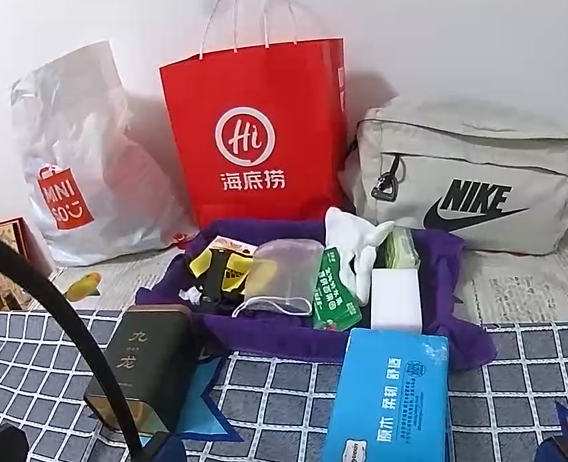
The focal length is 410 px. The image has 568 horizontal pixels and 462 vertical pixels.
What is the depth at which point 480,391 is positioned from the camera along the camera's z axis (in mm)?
326

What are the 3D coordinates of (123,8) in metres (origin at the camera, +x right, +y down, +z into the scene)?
(-0.297, -0.402, 0.612)

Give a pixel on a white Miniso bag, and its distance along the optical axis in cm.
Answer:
(81, 159), 51.9 cm

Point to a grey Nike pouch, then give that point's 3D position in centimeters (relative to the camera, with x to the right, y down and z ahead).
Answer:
(471, 180), at (23.8, -7.4, 49.1)

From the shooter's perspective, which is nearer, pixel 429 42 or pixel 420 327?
pixel 420 327

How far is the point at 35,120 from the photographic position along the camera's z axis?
48.2cm

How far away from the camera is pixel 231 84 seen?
518 millimetres

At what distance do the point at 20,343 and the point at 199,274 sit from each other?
0.296 meters

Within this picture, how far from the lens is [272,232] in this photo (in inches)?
22.87

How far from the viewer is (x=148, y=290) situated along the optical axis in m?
0.452

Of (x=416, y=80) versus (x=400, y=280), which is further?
(x=416, y=80)

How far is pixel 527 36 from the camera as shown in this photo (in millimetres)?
520

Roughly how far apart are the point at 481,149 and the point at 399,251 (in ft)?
0.646

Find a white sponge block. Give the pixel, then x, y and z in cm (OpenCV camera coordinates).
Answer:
[396, 299], at (11.3, 6.8, 39.7)

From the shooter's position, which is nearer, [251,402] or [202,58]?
[251,402]

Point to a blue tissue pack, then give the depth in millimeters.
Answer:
(389, 421), 259 millimeters

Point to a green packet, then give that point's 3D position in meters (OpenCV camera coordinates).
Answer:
(331, 293), at (0.053, 0.069, 0.450)

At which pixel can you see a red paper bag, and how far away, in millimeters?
(253, 132), 544 millimeters

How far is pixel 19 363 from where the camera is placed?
458mm

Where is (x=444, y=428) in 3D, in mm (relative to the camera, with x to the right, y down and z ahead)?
(112, 138, 249)

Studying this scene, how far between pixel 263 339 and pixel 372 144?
0.303 m

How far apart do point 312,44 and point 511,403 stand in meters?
0.458

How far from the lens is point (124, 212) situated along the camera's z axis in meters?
0.573
